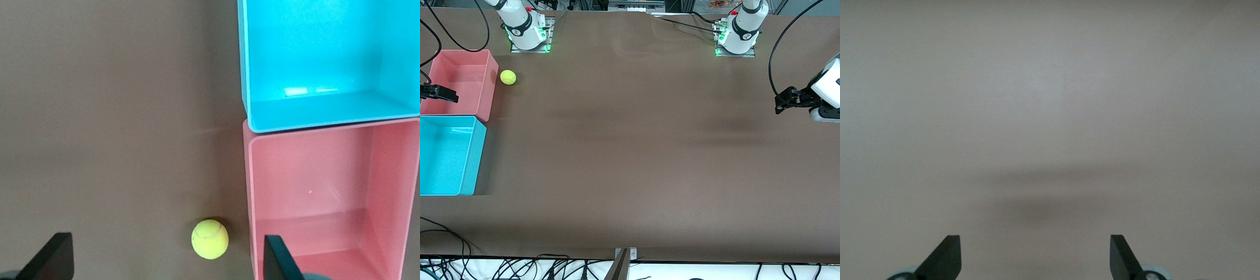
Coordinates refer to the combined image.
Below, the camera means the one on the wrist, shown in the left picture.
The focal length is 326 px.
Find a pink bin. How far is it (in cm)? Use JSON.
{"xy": [326, 208], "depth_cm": 58.9}
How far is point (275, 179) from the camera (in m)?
0.565
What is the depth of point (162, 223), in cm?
59.3
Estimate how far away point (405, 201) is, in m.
0.488
